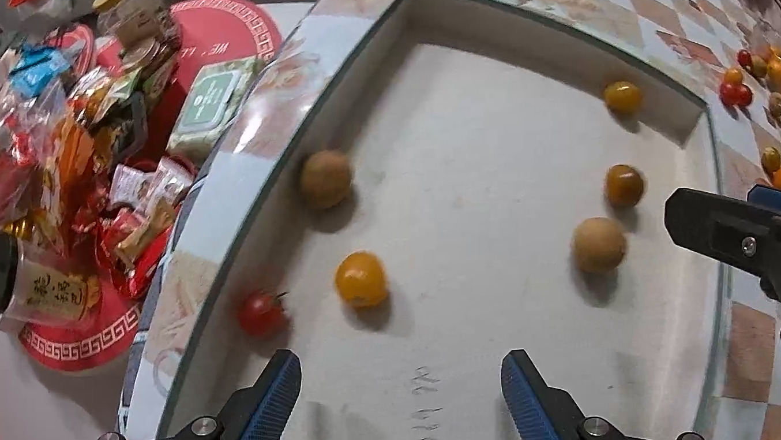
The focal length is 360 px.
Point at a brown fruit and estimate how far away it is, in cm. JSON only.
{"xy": [325, 173], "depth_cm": 14.6}
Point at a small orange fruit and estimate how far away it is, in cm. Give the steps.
Location: (360, 275)
Edge pixels: (353, 253), (367, 307)
Span in pixels = √((367 − 353)² + (307 − 253)²) = 56 px
Real span ≈ 2.2 cm
Distance = focal length × real span ÷ span in pixels = 360 × 2.2 ÷ 56 = 14.1 cm
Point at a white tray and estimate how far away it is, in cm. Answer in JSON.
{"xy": [472, 121], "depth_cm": 17.7}
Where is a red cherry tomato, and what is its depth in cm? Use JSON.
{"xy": [260, 316], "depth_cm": 13.7}
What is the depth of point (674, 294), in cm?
14.8
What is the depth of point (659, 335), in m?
0.142
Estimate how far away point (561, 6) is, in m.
0.213
